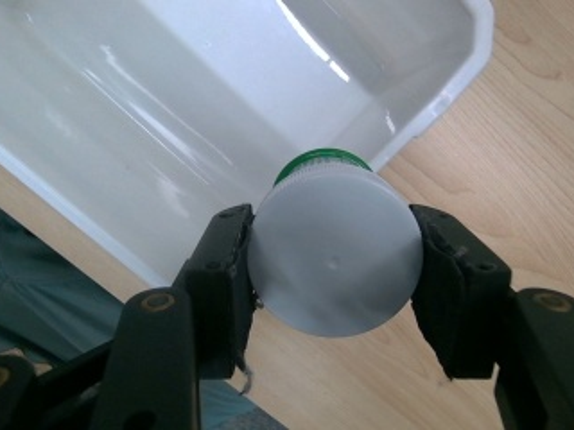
<question>Looking at this photo, what's the depth of the point at 198,58 (cm)?</question>
<answer>26.9</answer>
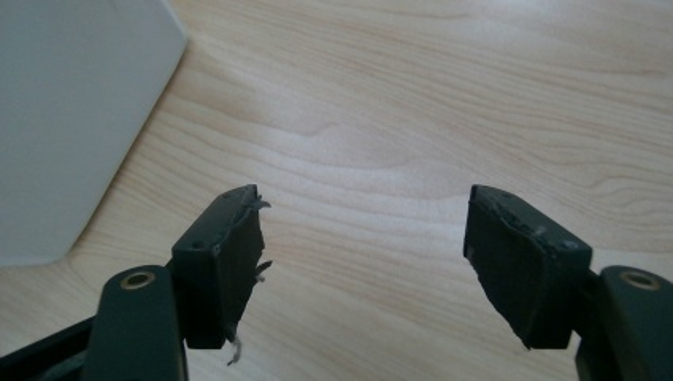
<question>Looking at this photo, what's the depth of the point at 537,218 (cm)?</question>
<answer>7.9</answer>
